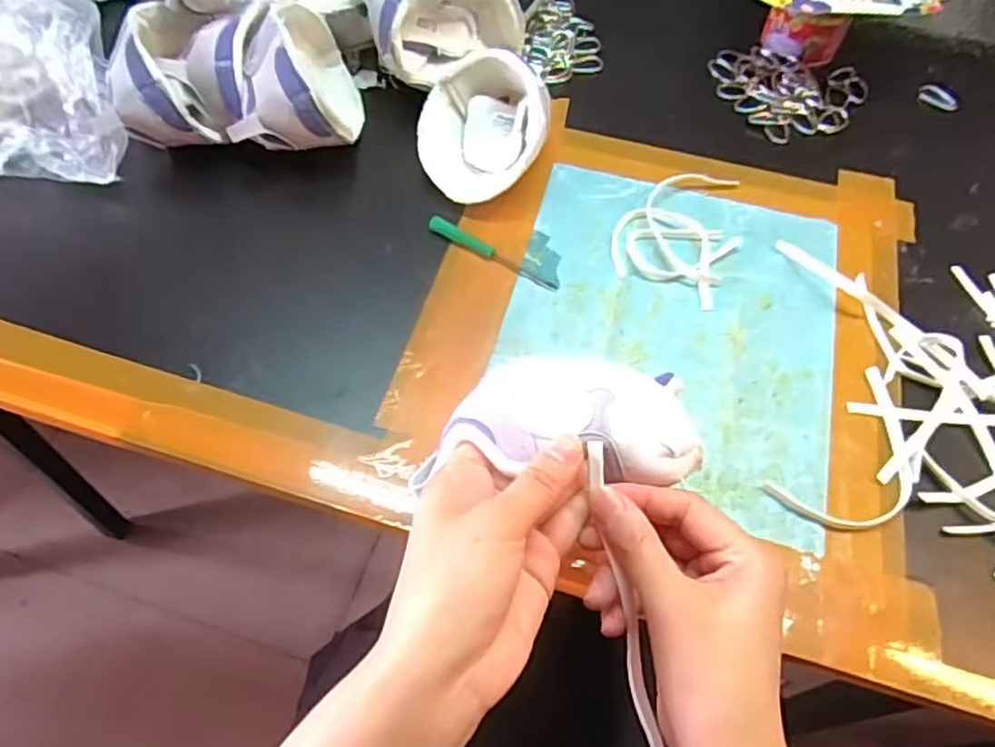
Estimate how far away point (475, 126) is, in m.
0.448
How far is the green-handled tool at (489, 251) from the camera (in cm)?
45.3
